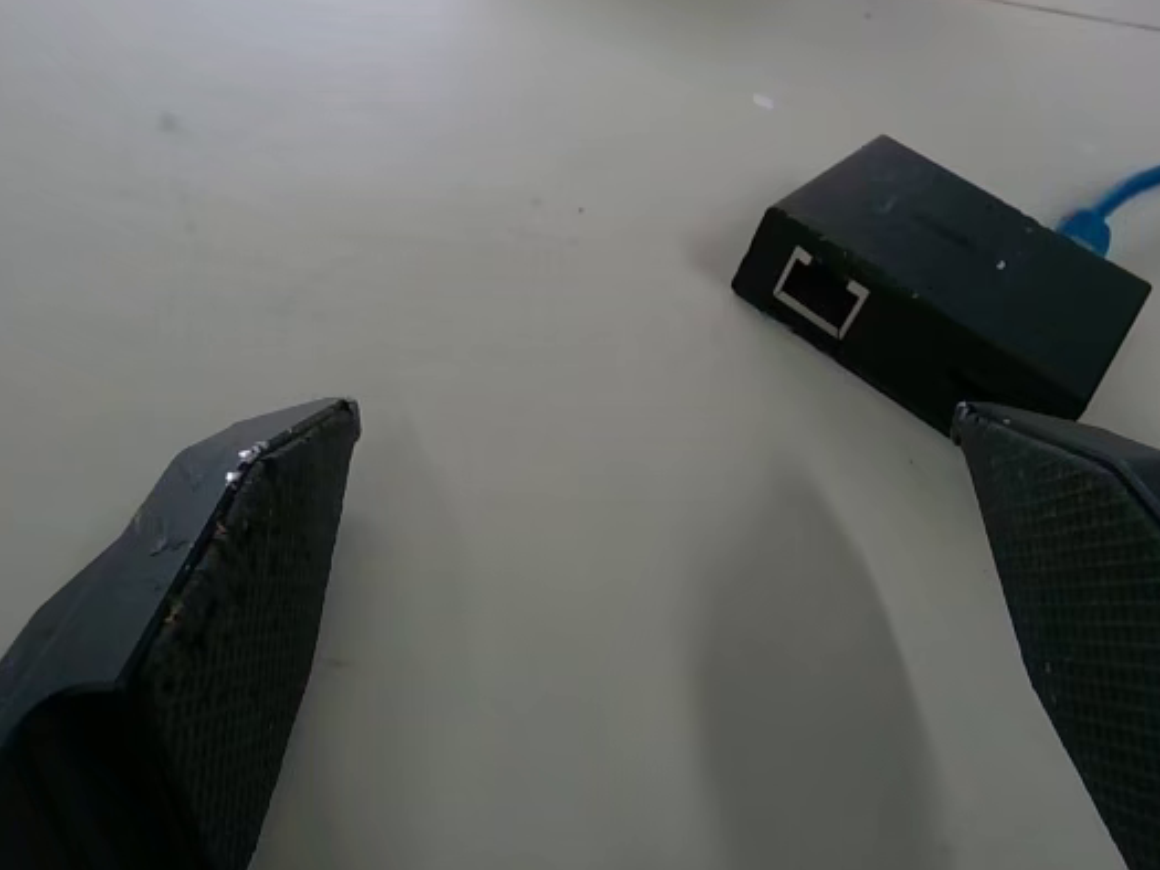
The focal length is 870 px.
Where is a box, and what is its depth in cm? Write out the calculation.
Position in the image: (940, 285)
Opposite edges: (774, 205), (1097, 387)
Apparent size = √((1097 - 774)² + (387 - 205)²) = 371 px
Physical size ≈ 5.6 cm
Distance = focal length × physical size / apparent size = 870 × 5.6 / 371 = 13.1 cm
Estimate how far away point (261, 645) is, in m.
0.074
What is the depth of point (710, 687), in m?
0.101
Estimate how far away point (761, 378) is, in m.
0.142
